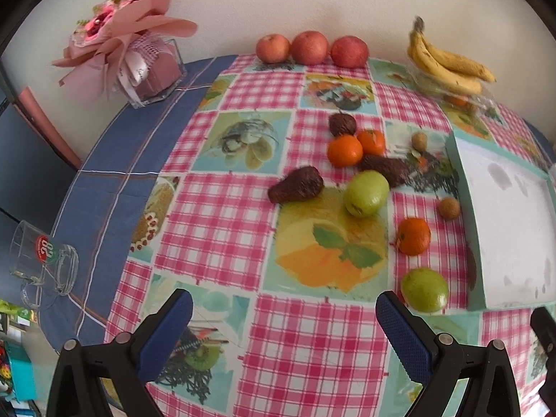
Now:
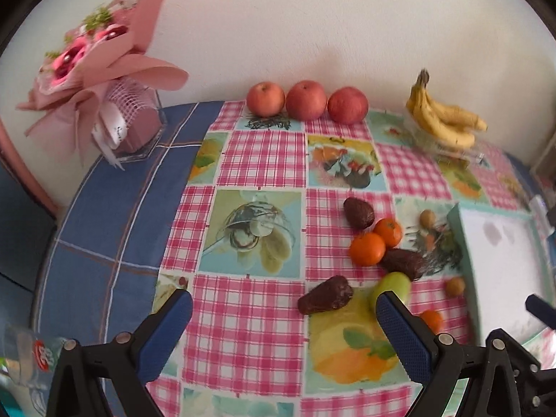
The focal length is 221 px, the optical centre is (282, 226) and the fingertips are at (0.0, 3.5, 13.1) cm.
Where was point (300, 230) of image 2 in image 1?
[285, 138]
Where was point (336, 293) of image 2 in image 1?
[302, 177]
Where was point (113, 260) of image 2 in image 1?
[124, 173]
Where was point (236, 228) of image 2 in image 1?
[229, 138]
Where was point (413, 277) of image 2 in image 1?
[394, 180]
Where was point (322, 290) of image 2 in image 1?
[291, 177]
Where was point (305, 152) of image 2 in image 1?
[302, 84]
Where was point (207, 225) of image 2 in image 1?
[205, 138]
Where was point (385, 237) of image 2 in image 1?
[363, 141]
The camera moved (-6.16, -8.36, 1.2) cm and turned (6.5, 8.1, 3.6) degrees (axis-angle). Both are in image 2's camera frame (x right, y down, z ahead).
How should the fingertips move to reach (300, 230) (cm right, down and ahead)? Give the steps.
In image 1: (285, 138)
Lens distortion: too large to triangulate
Estimated depth ≈ 25.8 cm
Right of the camera ≈ 2.2 cm
Down from the camera ≈ 0.6 cm
From the fingertips = (right, down, depth) - fingertips = (2.2, 0.6, 25.8) - (0.0, 3.5, 13.1) = (2.2, -2.9, 12.7) cm
Between the fingers? no
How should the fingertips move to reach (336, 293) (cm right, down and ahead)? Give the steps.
In image 1: (302, 177)
Lens distortion: small
Without the rotation = (302, 177) rotated by (-6.5, -8.1, -3.6) degrees = (268, 203)
Shift in y = 203 - 293 = -90 px
Pixels from centre = 203 - 226 = -23 px
Depth = (focal length · move down - pixels from centre · move ahead) / shift = (221 · (-8.36) - (-23) · 1.2) / (-90) = (-1847.56 - (-27.6)) / (-90) = -1819.96 / (-90) = 20.2 cm
Right of the camera ≈ 5.3 cm
Down from the camera ≈ 6.5 cm
From the fingertips = (right, down, depth) - fingertips = (5.3, 6.5, 20.2) - (0.0, 3.5, 13.1) = (5.3, 3.0, 7.1) cm
Between the fingers? no
